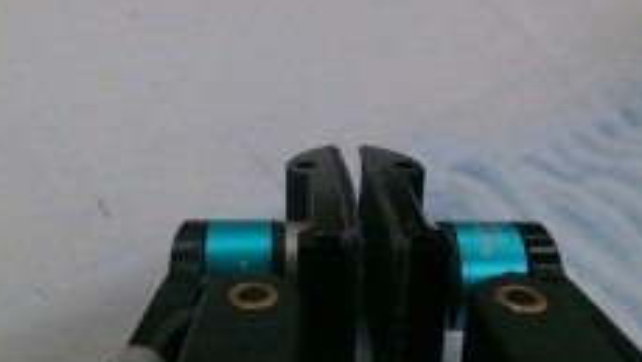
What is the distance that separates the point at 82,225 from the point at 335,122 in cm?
8.0

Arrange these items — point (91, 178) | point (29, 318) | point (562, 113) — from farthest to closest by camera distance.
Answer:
point (562, 113)
point (91, 178)
point (29, 318)

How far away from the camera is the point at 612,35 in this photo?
287 millimetres

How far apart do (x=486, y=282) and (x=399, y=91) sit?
0.133 m

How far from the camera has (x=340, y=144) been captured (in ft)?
0.578

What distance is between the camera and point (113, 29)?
6.78 inches

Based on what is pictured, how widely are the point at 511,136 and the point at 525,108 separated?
0.066ft

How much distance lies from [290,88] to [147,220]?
66 millimetres

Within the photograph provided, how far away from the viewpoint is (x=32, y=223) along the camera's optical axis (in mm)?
127

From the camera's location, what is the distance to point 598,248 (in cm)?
18.2

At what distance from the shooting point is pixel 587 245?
18.2 centimetres

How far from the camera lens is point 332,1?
0.726 ft

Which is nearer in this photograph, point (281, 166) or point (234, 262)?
point (234, 262)

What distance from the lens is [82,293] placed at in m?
0.122

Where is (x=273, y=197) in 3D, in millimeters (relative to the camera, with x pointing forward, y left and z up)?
(155, 12, -4)

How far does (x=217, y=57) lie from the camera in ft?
0.593

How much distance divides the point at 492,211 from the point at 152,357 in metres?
0.131

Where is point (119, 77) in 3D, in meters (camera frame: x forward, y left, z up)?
(0.162, 0.055, 0.028)

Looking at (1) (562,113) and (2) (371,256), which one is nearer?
(2) (371,256)

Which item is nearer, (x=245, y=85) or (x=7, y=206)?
(x=7, y=206)

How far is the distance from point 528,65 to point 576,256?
0.093 meters

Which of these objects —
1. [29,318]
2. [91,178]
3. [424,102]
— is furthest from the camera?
[424,102]

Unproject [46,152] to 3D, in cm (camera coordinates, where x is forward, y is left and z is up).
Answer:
(13.9, 6.4, 0.7)
